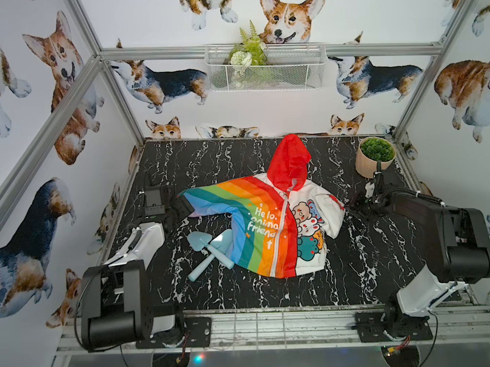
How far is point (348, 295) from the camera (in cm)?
81.4
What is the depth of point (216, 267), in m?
0.870
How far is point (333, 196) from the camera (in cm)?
100.8
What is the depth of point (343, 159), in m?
1.158
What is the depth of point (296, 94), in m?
1.123
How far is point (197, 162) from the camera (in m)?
1.154
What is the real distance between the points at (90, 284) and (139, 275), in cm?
7.5
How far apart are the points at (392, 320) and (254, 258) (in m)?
0.408
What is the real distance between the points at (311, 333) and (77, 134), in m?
0.902
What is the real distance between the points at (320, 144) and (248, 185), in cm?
40.5
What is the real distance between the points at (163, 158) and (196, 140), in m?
0.167
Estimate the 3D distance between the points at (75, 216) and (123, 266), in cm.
47.1
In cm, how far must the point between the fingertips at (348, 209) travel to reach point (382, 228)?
12.9
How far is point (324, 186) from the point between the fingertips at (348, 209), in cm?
13.0
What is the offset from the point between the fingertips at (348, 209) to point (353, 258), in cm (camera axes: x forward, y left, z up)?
-9.6, 1.7, -14.4
